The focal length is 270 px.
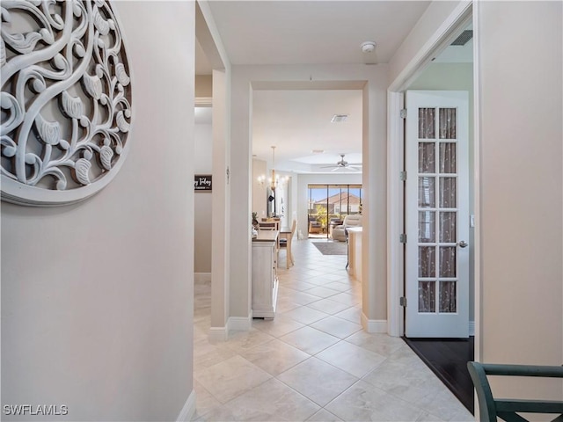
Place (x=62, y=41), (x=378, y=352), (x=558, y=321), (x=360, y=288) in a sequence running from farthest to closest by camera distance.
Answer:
(x=360, y=288)
(x=378, y=352)
(x=558, y=321)
(x=62, y=41)

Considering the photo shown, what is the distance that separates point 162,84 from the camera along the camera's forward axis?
1.23 meters

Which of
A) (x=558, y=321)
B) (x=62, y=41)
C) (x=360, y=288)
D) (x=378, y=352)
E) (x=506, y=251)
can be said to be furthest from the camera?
(x=360, y=288)

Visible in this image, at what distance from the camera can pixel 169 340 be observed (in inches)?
51.7

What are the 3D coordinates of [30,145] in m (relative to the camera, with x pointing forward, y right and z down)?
(0.58, -0.55, -0.14)

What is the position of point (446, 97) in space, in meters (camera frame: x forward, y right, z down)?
(2.67, 1.64, -1.13)

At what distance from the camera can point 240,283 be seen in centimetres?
281

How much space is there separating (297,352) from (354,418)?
2.69ft

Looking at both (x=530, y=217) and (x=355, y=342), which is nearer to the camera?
(x=530, y=217)

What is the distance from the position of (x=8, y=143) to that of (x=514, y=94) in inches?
71.1

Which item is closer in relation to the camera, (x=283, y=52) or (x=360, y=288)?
(x=283, y=52)

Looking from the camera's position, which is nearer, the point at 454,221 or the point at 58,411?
the point at 58,411

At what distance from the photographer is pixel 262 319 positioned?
121 inches

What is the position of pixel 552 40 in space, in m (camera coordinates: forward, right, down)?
(1.06, 1.07, -0.67)

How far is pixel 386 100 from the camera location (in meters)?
2.73

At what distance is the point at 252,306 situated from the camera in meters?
3.07

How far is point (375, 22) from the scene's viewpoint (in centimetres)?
213

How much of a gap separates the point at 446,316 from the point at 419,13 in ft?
8.73

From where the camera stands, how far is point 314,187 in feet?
38.1

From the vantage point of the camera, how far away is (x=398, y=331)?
2.67 metres

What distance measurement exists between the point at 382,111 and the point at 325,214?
933 centimetres

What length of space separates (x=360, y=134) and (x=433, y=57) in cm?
371

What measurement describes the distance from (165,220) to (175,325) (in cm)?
56
